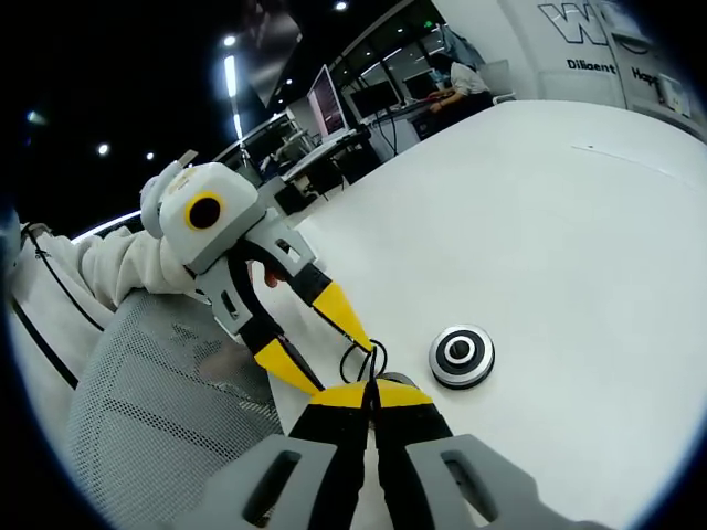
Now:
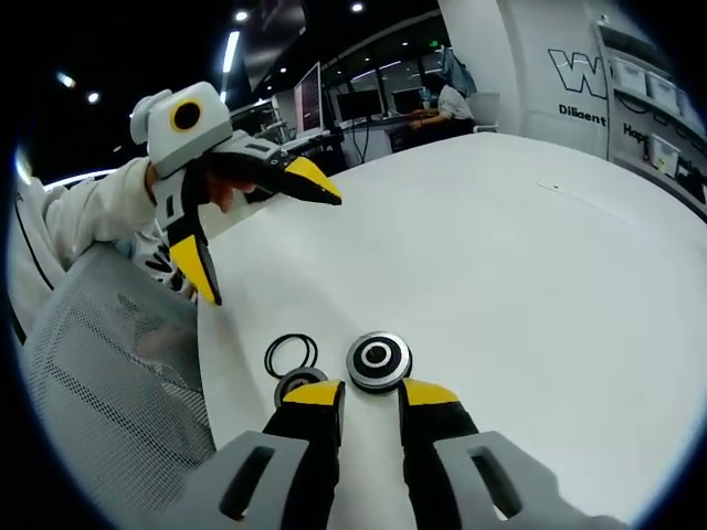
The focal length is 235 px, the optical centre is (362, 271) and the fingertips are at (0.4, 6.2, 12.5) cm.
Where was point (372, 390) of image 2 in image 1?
[458, 386]
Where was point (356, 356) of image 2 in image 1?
[438, 353]
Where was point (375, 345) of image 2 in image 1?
[456, 339]
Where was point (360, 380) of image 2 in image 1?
[445, 378]
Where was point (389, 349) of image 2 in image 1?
[472, 342]
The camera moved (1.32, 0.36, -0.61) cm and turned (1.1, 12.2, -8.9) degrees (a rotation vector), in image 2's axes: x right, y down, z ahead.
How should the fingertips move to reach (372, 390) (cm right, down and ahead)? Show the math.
Match in image 1: (458, 386)
Lens distortion: too large to triangulate
Depth by eye ≈ 13.3 cm
Right of the camera ≈ 0.6 cm
Down from the camera ≈ 7.4 cm
From the fingertips = (right, down, depth) − fingertips = (0.6, 7.4, 13.3) − (0.4, 6.2, 12.5) = (0.2, 1.2, 0.8) cm
If I closed now, would that point be between the fingertips? maybe
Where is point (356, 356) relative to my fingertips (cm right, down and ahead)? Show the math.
Match in image 1: (438, 353)
Lens distortion: too large to triangulate
Depth by eye ≈ 14.5 cm
Right of the camera ≈ -0.4 cm
Down from the camera ≈ 5.4 cm
From the fingertips = (right, down, depth) − fingertips = (-0.4, 5.4, 14.5) − (0.4, 6.2, 12.5) = (-0.8, -0.8, 2.0) cm
If I closed now, would that point be between the fingertips? no
